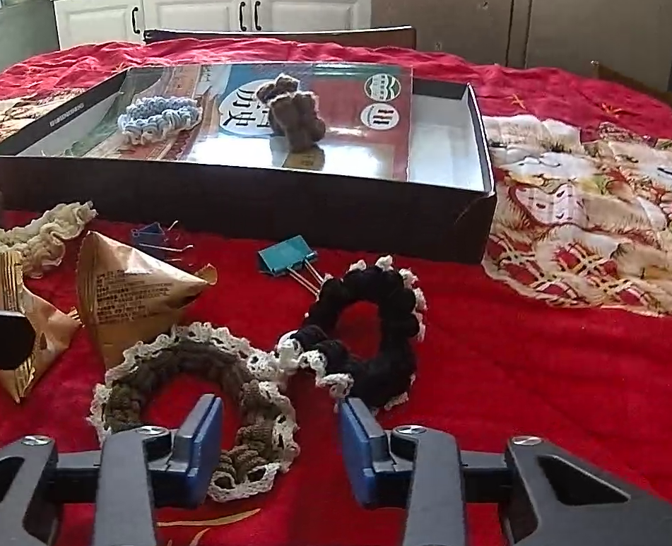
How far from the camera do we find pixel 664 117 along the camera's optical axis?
1.634ft

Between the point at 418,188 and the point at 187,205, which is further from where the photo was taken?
the point at 187,205

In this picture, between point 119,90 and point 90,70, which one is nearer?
point 119,90

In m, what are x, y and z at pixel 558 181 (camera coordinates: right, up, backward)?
(0.156, 0.063, -0.340)

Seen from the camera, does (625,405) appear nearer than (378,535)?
No

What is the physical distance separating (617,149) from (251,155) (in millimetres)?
314

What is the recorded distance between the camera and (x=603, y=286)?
25.1 centimetres

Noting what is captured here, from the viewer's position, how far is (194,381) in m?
0.192

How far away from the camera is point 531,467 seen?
0.080 metres

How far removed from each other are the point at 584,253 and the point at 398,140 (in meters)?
0.165

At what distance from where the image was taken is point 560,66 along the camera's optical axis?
130.2 centimetres

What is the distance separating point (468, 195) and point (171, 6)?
189.5 cm

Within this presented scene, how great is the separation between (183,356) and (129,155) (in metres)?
0.222

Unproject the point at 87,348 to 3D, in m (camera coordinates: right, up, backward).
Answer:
(-0.104, -0.032, -0.203)

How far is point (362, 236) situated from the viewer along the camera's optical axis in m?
0.268

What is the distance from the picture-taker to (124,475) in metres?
0.072

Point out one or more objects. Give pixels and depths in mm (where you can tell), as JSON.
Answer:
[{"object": "brown lace-edged scrunchie", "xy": [201, 393]}, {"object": "black scrunchie", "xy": [364, 329], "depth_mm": 219}]

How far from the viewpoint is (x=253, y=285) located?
246 millimetres
